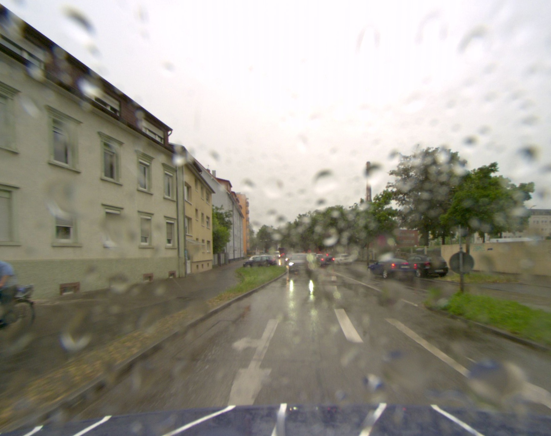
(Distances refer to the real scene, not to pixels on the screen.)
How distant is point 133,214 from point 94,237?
3186 mm

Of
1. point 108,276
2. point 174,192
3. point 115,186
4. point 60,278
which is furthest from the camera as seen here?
point 174,192

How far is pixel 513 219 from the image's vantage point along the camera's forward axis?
40.1m

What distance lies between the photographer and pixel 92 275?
45.7 ft

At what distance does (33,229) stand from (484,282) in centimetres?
1972

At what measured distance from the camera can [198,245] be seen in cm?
2433

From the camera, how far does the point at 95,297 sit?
40.1 feet

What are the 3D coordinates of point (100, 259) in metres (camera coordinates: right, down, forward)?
(-8.60, 2.09, 14.52)

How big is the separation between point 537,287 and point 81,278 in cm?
1990

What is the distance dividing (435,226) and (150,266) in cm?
2750

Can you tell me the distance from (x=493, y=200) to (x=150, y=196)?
62.6 feet

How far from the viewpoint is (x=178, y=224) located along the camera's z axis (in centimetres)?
2168

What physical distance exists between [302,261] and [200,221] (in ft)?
35.5

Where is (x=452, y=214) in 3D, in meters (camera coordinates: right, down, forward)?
(9.45, -0.14, 15.52)

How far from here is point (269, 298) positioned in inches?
416

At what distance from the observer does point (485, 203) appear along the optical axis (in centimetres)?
1475

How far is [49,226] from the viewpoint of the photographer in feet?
40.4

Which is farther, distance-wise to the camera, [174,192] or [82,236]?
[174,192]

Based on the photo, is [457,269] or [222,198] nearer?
[457,269]

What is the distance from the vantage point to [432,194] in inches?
1191

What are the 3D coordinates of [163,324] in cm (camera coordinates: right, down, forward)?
(-266, 255, 680)

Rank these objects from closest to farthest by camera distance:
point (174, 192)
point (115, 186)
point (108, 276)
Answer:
point (108, 276) → point (115, 186) → point (174, 192)
